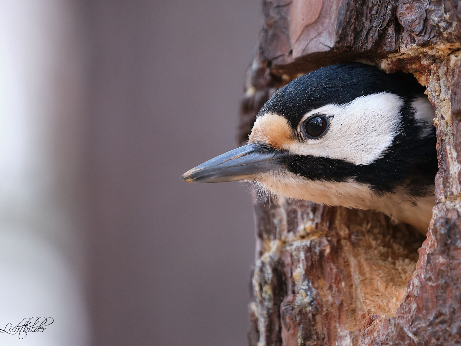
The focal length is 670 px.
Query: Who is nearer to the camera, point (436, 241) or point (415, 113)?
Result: Point (436, 241).
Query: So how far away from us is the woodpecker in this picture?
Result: Roughly 16.4 centimetres.
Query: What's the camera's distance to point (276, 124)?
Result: Roughly 16.9 centimetres.
